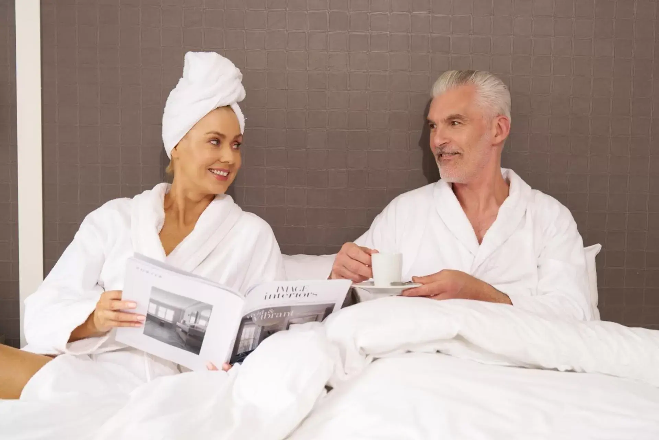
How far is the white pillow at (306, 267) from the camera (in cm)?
210.9
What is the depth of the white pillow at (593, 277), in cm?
218.8
